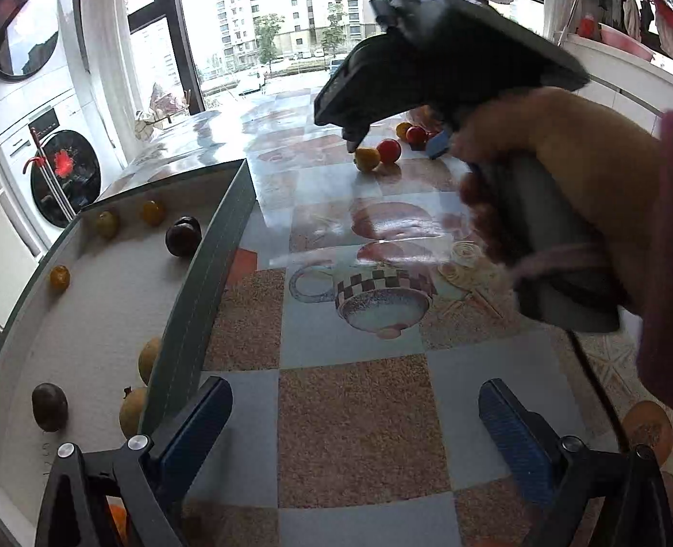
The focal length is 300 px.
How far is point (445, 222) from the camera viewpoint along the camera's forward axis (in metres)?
0.19

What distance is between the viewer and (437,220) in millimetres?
188

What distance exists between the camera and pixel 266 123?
0.38 metres

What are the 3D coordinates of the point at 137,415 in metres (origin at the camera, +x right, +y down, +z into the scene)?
(-0.080, 0.054, 0.088)

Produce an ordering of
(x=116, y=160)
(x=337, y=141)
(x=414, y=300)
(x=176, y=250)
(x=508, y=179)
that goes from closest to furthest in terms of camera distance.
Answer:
1. (x=508, y=179)
2. (x=414, y=300)
3. (x=176, y=250)
4. (x=337, y=141)
5. (x=116, y=160)

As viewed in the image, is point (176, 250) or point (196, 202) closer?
point (176, 250)

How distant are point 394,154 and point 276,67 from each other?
308.9cm

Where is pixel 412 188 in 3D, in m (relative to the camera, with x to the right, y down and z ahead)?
(0.058, -0.066, 0.217)

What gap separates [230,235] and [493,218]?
146 millimetres

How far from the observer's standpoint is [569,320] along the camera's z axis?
0.235 ft

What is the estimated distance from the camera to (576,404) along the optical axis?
0.303ft

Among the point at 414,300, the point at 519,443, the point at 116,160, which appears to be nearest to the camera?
the point at 519,443

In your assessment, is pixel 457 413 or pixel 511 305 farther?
pixel 511 305

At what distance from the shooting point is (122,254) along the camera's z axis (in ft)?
0.68

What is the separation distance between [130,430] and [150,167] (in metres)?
0.40

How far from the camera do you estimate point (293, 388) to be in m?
0.12

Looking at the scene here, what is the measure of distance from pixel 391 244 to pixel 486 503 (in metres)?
0.14

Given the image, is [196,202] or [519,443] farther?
[196,202]

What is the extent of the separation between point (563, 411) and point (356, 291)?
0.12 m

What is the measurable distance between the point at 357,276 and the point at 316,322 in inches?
1.39

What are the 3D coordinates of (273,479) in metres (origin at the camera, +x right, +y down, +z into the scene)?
(-0.026, 0.078, 0.093)

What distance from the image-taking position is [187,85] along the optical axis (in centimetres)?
135.8

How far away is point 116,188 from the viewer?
332 millimetres
